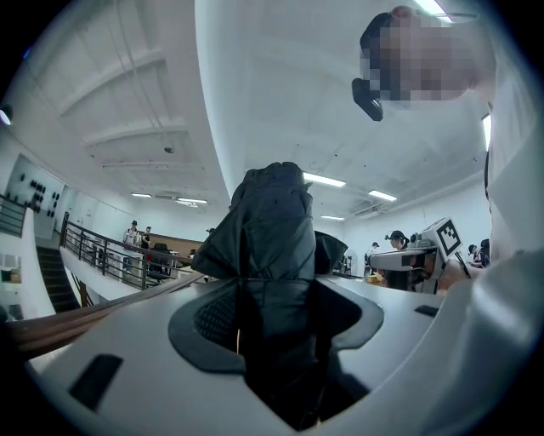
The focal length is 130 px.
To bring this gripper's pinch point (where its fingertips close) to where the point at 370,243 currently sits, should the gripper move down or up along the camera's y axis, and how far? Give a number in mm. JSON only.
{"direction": "down", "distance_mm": 1294}

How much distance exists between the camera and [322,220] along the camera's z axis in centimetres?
658.1

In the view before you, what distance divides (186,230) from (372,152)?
7.690m

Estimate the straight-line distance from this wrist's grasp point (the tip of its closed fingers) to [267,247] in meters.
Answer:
0.036

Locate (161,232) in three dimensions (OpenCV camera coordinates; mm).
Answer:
(-5364, 817, 5047)

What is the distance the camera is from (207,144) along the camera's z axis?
1.033m

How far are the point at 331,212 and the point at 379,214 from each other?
2.362 m

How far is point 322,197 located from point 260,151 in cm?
321.0

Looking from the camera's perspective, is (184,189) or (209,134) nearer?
(209,134)

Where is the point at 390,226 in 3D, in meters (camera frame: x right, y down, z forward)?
(5.082, 0.472, 4.395)

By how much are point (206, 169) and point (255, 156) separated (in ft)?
7.060

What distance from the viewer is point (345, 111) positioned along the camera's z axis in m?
1.843

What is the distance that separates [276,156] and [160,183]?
15.728ft

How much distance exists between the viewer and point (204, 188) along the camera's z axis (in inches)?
182.14

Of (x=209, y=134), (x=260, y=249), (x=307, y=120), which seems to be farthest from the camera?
(x=307, y=120)

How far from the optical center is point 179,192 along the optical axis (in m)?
4.897

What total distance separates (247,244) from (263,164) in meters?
3.796

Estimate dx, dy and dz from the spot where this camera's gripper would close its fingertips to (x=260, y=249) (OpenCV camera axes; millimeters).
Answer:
(-21, -17, 26)

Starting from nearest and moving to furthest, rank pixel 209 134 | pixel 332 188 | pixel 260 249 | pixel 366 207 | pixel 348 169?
pixel 260 249, pixel 209 134, pixel 348 169, pixel 332 188, pixel 366 207

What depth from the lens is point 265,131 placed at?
250.2 cm

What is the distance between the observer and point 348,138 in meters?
2.411

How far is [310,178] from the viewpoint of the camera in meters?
2.694

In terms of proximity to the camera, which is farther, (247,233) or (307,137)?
(307,137)

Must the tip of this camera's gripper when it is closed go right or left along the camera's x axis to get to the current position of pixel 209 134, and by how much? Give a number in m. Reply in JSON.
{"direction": "left", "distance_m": 0.548}

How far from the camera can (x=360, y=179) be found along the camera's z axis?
3763mm

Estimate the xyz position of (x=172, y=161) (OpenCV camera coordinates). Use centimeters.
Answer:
(-300.8, -163.3, 308.3)
